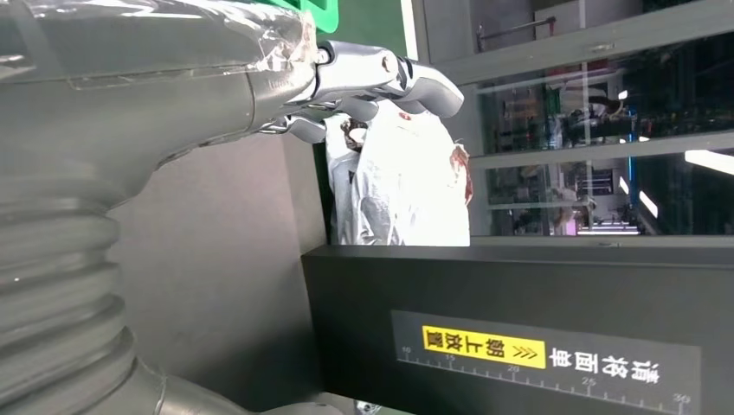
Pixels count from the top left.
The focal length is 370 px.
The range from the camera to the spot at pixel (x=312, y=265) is 0.333 metres.
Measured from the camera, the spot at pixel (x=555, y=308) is 0.233 metres away.
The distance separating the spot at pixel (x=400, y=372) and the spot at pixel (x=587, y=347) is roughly 0.142 metres.
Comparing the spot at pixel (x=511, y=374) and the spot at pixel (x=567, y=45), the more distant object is the spot at pixel (x=567, y=45).
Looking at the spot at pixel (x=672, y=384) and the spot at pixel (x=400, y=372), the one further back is the spot at pixel (x=400, y=372).
